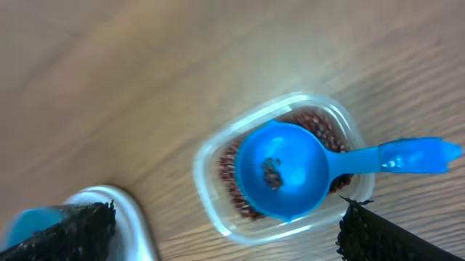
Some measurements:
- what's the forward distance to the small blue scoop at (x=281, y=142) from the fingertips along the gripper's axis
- Roughly 15.9 centimeters ahead of the tips.
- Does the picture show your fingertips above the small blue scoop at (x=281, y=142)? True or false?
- False.
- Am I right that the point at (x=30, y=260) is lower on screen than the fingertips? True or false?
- True.
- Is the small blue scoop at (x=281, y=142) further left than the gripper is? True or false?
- false
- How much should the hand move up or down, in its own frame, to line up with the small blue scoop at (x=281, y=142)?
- Move the gripper 5.0 centimeters down.
